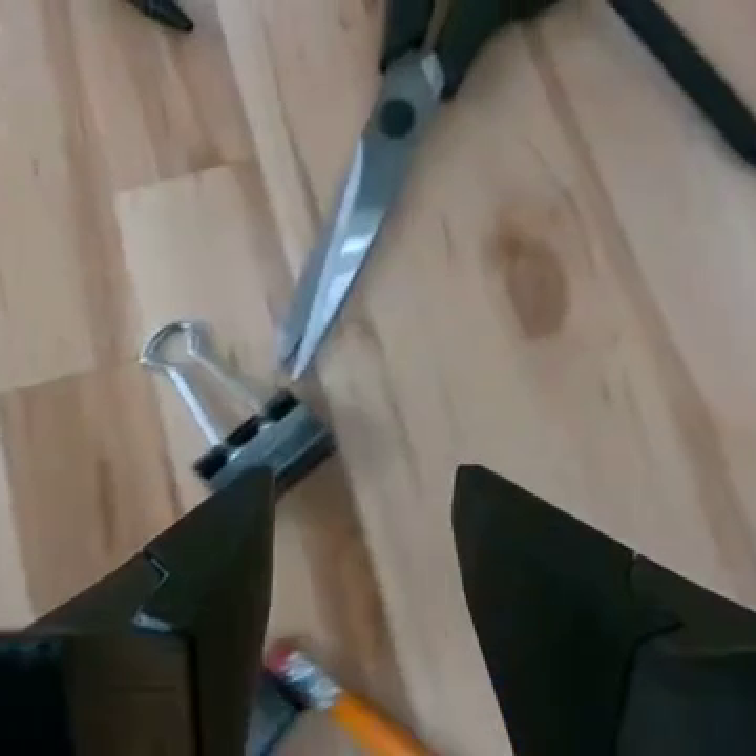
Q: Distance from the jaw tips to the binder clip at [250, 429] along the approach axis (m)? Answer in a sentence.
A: The approach depth from the fingertips to the binder clip at [250, 429] is about 0.068 m.
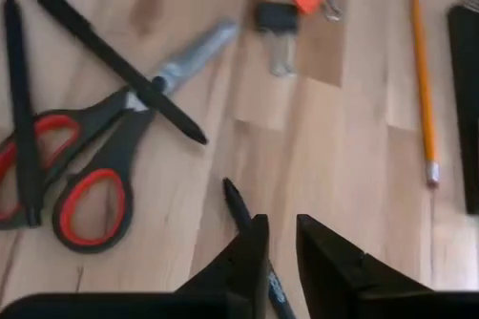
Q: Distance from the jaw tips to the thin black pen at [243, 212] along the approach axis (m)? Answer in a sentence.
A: The approach depth from the fingertips to the thin black pen at [243, 212] is about 0.078 m.
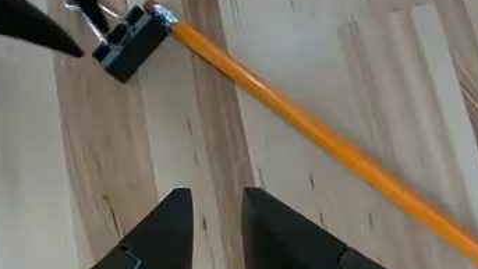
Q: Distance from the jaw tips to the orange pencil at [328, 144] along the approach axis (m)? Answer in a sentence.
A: The approach depth from the fingertips to the orange pencil at [328, 144] is about 0.078 m.
